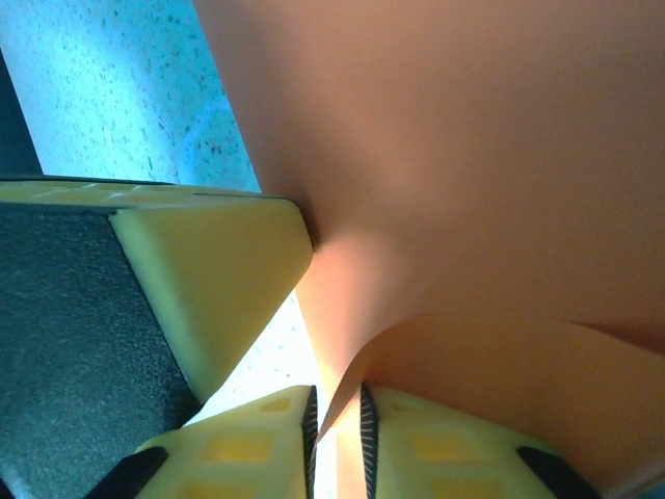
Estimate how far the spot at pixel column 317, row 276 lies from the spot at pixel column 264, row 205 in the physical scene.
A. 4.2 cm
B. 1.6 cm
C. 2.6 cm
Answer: C.
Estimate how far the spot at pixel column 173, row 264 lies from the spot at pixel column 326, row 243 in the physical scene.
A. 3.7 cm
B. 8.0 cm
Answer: A.
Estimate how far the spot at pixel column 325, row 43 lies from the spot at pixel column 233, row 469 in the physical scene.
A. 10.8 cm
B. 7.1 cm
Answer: B.
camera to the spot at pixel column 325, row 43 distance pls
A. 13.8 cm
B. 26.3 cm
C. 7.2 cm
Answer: C.
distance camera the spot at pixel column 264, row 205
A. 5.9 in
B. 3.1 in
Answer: B.
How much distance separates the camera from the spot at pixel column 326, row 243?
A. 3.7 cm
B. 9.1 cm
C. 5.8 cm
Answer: B.
